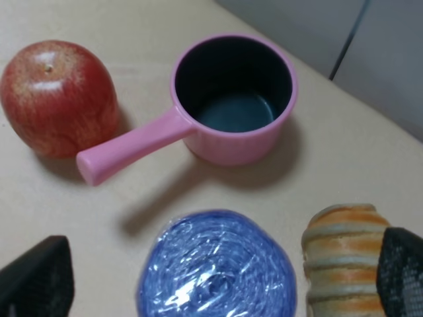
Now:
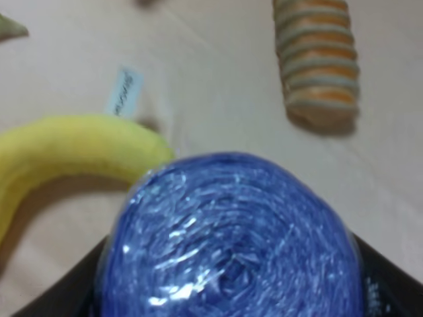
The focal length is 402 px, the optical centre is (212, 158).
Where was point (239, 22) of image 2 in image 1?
hidden
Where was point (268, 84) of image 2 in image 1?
out of view
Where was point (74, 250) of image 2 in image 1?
out of view
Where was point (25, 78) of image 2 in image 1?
out of view
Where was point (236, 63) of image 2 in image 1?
out of view
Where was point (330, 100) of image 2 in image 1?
out of view
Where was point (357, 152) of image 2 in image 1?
out of view
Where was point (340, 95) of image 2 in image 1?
out of view
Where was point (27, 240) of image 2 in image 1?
out of view
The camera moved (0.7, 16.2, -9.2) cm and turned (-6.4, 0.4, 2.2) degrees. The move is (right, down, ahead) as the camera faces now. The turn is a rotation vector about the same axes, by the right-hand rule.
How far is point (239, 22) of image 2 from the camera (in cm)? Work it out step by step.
Match in image 1: hidden, so can't triangulate
Estimated depth ~ 37.1 cm
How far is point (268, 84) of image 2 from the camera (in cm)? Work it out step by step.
Match in image 1: out of view, so can't triangulate
Estimated depth ~ 34.9 cm
